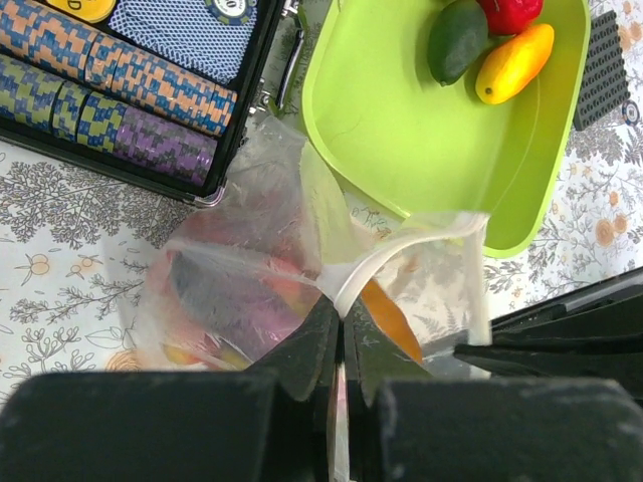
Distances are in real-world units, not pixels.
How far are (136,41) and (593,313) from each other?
36.1cm

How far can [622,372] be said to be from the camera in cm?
18.7

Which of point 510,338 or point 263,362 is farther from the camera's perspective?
point 510,338

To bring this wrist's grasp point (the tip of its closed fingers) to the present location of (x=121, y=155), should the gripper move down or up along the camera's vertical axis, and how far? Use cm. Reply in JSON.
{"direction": "up", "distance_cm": 8.2}

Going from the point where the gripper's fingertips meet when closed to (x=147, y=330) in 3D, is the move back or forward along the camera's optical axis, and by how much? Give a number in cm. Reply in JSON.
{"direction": "forward", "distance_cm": 18.8}

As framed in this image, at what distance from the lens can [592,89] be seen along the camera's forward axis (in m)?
0.570

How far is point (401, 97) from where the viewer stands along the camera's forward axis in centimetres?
45.7

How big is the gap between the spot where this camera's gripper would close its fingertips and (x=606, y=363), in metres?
0.141

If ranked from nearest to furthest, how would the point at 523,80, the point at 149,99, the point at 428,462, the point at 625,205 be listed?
the point at 428,462 < the point at 149,99 < the point at 523,80 < the point at 625,205

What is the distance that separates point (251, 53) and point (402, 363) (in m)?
0.347

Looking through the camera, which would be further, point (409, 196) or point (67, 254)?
point (409, 196)

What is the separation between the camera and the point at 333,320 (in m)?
0.113

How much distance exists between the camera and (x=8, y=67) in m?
0.288

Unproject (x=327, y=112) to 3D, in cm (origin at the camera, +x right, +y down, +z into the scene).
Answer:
(0.6, -12.5, 42.3)

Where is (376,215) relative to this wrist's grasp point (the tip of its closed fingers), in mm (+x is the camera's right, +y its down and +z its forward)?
(49, -46, 291)

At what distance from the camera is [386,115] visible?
45.0 centimetres

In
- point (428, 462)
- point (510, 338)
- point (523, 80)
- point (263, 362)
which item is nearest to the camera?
point (428, 462)

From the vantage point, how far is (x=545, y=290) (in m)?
0.533

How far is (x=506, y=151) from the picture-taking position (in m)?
0.500

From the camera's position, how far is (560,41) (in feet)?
1.600

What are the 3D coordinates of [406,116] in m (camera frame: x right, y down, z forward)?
(0.092, -0.133, 0.460)

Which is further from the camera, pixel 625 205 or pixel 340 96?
pixel 625 205

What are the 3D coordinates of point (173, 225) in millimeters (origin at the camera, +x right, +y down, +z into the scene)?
(-122, -13, 364)

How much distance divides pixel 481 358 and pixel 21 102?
332 millimetres

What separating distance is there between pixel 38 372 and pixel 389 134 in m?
0.369

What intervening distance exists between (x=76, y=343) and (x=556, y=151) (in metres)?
0.479

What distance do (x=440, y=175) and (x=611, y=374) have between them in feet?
1.029
